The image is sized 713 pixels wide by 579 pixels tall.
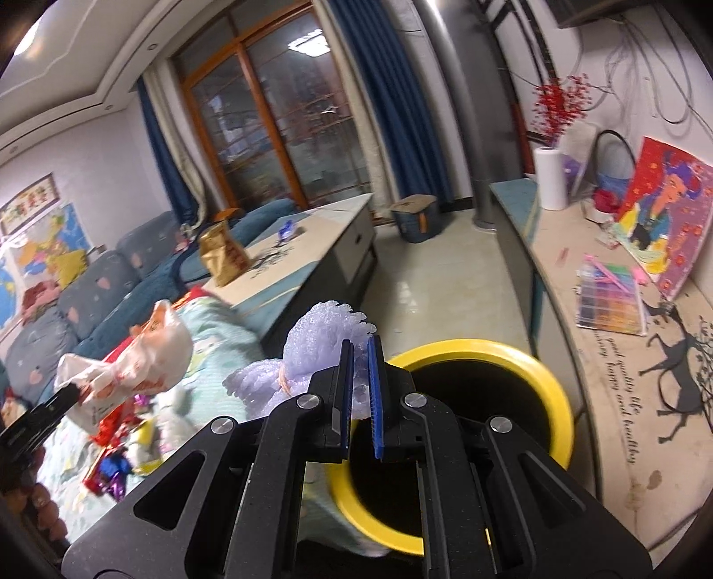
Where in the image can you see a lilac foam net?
(321, 330)

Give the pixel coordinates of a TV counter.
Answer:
(624, 356)

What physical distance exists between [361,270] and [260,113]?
1796mm

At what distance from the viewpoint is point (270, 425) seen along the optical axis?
0.220 feet

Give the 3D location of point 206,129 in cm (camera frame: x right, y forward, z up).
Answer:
(-157.5, 225.3, 163.2)

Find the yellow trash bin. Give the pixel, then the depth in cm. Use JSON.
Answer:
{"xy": [548, 379], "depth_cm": 23.3}

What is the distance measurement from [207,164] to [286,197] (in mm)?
953

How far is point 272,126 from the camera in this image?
2077 millimetres

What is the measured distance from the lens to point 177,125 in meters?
2.085

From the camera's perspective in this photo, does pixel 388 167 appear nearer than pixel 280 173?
Yes

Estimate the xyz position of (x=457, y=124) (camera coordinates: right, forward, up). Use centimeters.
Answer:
(60.3, 135.5, 95.0)

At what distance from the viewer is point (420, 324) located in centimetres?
113.3

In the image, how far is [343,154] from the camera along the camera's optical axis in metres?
2.210

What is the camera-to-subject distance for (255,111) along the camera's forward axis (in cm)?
207.2

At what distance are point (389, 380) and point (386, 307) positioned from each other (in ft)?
4.014

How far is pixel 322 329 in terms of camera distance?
0.417 feet

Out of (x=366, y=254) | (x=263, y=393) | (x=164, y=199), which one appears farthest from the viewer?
(x=164, y=199)

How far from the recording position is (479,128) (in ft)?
4.084

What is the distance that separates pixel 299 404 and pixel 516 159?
1793 millimetres

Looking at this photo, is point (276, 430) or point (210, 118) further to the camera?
point (210, 118)
